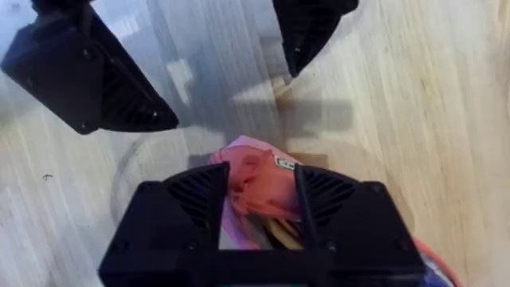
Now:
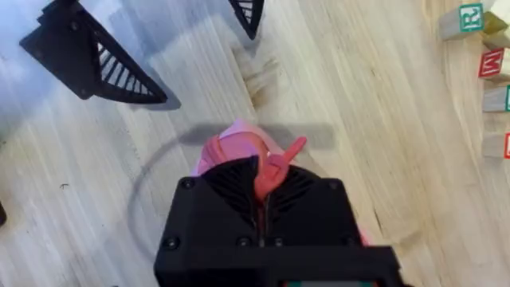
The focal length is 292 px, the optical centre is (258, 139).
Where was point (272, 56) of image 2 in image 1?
hidden
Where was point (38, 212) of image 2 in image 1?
[15, 203]
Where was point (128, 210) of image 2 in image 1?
[119, 212]
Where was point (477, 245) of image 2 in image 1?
out of view
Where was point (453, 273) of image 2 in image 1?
out of view
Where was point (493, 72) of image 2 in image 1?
out of view
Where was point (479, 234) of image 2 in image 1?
out of view
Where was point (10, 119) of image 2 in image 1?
out of view
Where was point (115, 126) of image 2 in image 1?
hidden
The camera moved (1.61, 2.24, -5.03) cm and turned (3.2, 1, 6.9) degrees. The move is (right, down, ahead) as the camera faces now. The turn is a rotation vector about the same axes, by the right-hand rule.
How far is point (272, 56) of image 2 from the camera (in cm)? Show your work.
Match in image 1: hidden, so can't triangulate
Depth by eye ≈ 33.0 cm
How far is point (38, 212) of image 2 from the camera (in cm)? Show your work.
Match in image 1: (15, 203)
Lens distortion: small
With the camera's turn undone = (15, 203) rotated by (-3.2, -1, -6.9) degrees = (13, 252)
Parallax in y = 252 − 212 = 40 px
Pixels from centre = 252 − 139 = 113 px
Depth = (focal length × move down − pixels from centre × move ahead) / parallax = (292 × 2.24 − 113 × (-5.03)) / 40 = (654.08 − (-568.39)) / 40 = 1222.47 / 40 = 30.6 cm
